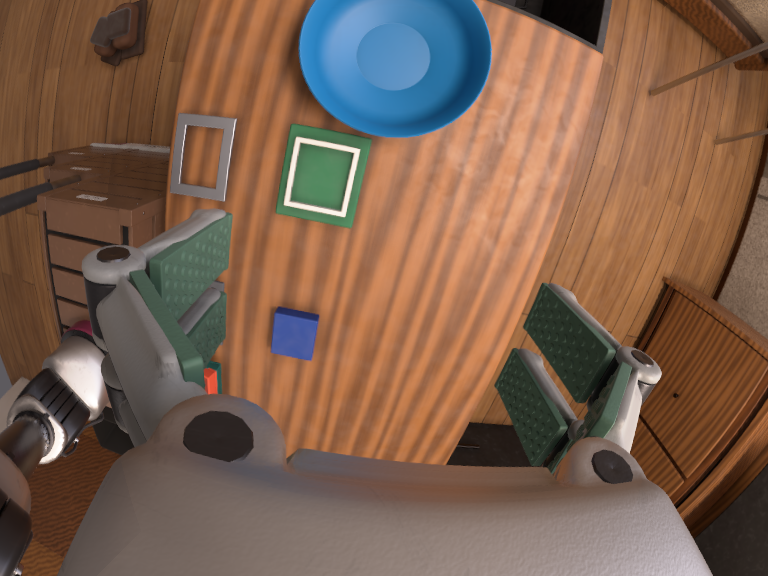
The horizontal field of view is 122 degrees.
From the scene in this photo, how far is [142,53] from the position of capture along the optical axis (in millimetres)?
1003

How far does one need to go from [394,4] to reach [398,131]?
211mm

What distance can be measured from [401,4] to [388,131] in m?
0.212

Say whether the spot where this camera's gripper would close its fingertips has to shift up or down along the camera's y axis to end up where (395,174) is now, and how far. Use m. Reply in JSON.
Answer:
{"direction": "up", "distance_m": 0.188}

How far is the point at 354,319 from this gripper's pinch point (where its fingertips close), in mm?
532

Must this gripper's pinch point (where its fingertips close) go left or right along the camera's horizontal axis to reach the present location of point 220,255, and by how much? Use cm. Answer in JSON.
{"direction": "left", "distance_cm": 5.1}

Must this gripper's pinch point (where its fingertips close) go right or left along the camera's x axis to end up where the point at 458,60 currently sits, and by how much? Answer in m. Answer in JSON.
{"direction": "right", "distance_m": 0.112}

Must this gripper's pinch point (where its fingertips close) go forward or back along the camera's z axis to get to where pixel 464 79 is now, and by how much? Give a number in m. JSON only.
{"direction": "forward", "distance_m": 0.328}

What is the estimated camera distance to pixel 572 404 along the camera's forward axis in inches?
72.88

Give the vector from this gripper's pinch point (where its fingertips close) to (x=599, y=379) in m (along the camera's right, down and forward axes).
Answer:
(0.064, 0.018, -0.039)

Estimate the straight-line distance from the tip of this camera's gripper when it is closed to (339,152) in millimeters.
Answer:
456

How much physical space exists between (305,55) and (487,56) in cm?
24.7

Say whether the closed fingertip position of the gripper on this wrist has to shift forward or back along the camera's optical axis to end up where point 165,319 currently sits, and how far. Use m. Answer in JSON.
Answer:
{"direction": "back", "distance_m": 0.076}

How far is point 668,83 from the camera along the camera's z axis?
3.285 feet

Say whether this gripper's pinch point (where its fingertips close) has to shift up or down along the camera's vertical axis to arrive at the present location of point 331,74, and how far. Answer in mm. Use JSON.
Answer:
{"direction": "up", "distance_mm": 320}

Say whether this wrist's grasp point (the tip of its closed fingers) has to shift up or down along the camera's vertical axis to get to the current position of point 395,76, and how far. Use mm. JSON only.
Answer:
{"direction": "up", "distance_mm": 327}

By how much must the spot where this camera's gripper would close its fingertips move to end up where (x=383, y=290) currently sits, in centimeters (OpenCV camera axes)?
(0.1, -0.4, 50.5)

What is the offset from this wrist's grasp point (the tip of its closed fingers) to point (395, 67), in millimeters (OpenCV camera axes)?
(19, -341, 343)

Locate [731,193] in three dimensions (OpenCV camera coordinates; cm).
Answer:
(199.2, -54.2, 132.2)

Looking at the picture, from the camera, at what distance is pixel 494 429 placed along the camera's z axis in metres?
1.805
